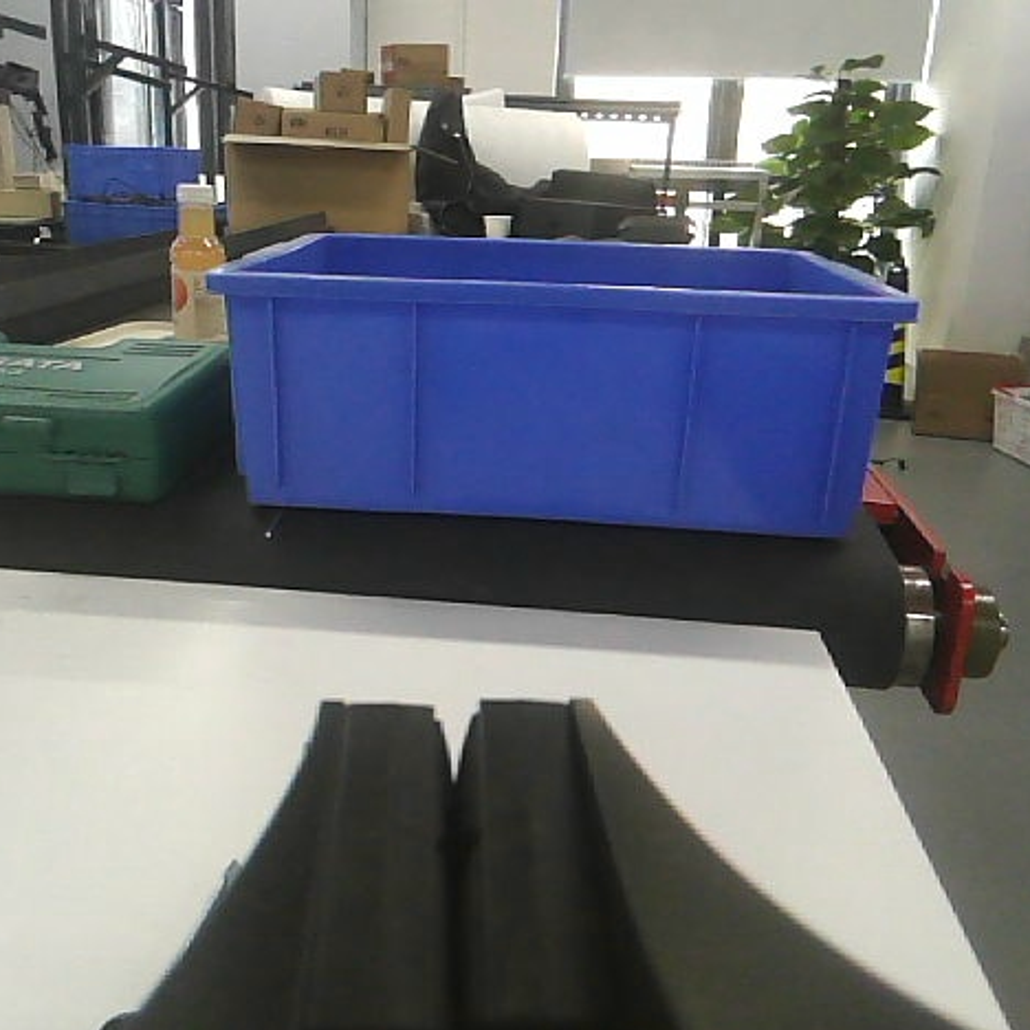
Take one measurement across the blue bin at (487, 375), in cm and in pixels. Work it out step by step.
True span: about 44.4 cm
Endpoints: (231, 360), (880, 398)
Span in pixels = sqrt((880 - 231)^2 + (398 - 360)^2) = 650 px
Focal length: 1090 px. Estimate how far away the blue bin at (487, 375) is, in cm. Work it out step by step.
Depth = focal length * true span / span in pixels = 1090 * 44.4 / 650 = 74.5 cm
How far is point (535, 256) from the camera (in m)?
1.04
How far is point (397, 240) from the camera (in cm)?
104.8
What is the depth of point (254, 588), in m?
0.76
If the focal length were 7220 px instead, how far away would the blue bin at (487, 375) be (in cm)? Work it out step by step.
Depth = focal length * true span / span in pixels = 7220 * 44.4 / 650 = 493.2 cm
